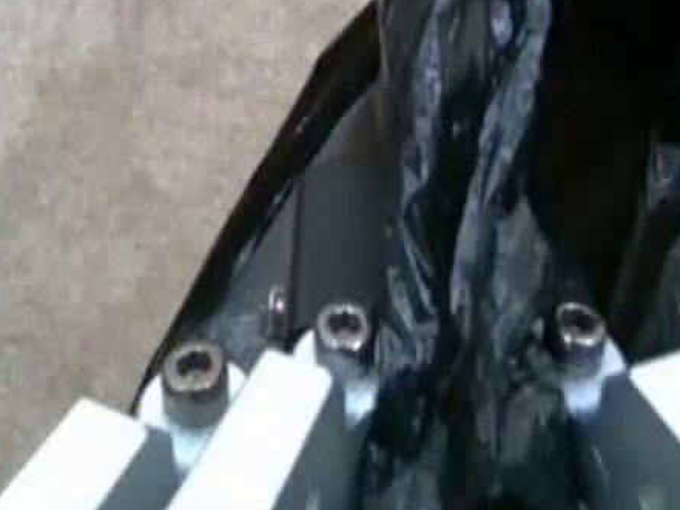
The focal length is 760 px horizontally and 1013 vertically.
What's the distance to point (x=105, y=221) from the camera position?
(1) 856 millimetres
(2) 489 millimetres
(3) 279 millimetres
2
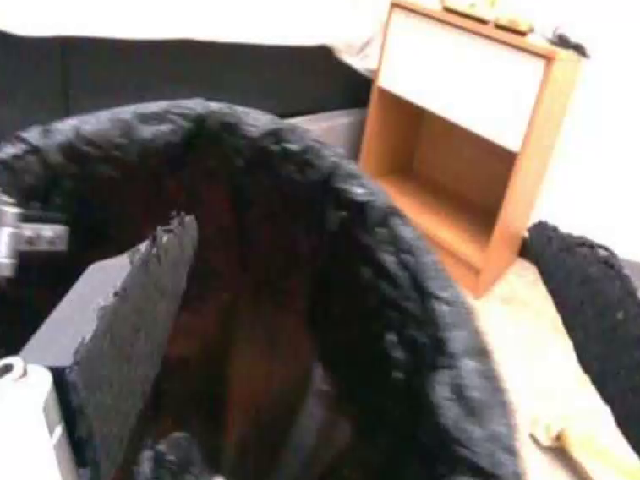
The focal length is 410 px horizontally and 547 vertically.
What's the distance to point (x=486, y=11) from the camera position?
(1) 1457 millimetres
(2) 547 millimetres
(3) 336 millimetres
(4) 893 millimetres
4
